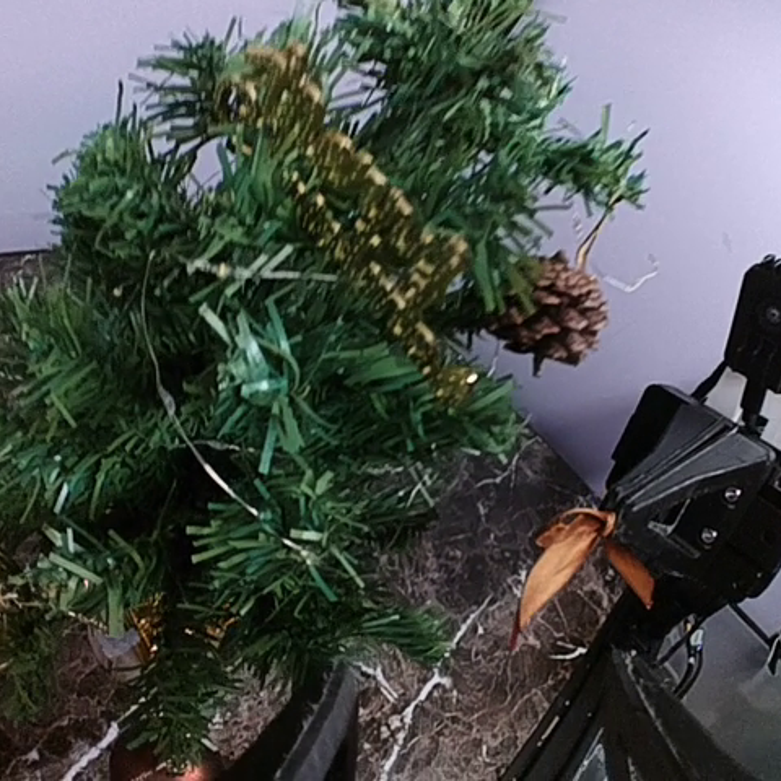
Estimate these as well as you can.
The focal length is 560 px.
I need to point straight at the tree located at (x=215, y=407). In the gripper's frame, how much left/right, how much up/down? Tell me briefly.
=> Move 5.3 cm to the left and 4.2 cm up.
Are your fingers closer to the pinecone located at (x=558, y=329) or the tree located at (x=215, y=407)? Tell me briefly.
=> The tree is the closer one.
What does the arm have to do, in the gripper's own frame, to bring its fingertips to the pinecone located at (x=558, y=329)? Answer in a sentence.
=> Go 2.4 cm to the right, 3.9 cm up and 9.2 cm forward.
